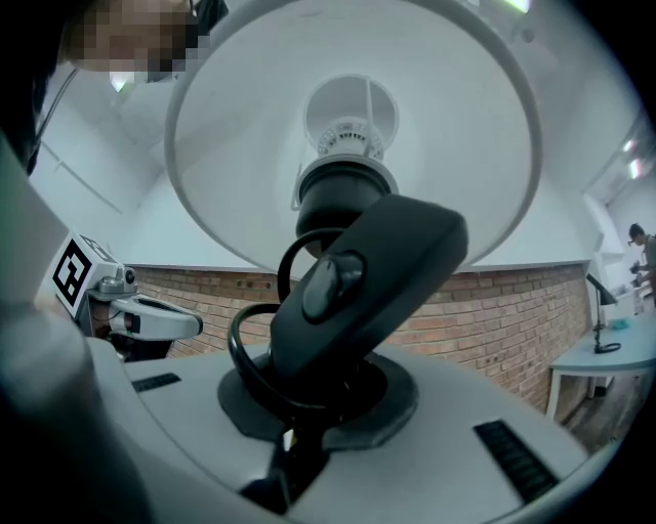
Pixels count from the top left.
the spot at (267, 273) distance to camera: 81.5cm
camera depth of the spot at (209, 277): 86.3cm
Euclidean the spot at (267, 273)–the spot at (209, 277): 43.7cm
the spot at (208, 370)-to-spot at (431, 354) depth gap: 50.3cm
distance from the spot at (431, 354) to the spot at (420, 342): 7.9cm
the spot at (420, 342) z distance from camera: 58.1cm
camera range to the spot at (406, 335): 60.5cm
